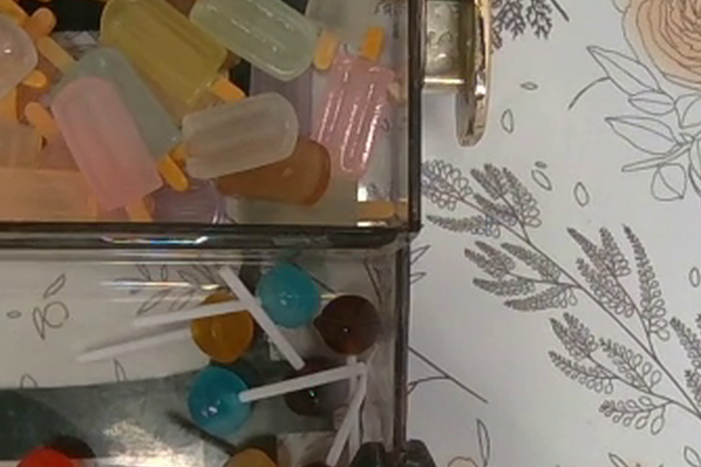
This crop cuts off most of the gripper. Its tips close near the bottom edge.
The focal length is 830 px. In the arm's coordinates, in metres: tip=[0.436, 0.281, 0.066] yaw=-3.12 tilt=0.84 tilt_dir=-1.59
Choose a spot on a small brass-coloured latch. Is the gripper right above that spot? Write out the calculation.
Small brass-coloured latch: at (469, 32)
Where the gripper would land: (390, 434)
Gap right in the picture ≈ 0.016 m
Gap up in the picture ≈ 0.084 m
Picture right, in the arm's axes = (cos(yaw), sin(yaw)) = (cos(-3.12), sin(-3.12)) = (-1.000, -0.022)
Picture up, in the arm's axes = (-sin(yaw), cos(yaw)) = (0.022, -1.000)
Move = gap right · picture right + gap up · picture up = 0.016 · (-1.000, -0.022) + 0.084 · (0.022, -1.000) = (-0.014, -0.084) m
Target = tip + move = (0.436, 0.281) + (-0.014, -0.084) = (0.422, 0.197) m
Length of the move = √((-0.014)² + (-0.084)²) = 0.085 m
Lined up (within 0.02 m)? 0.085 ≥ 0.02, so no
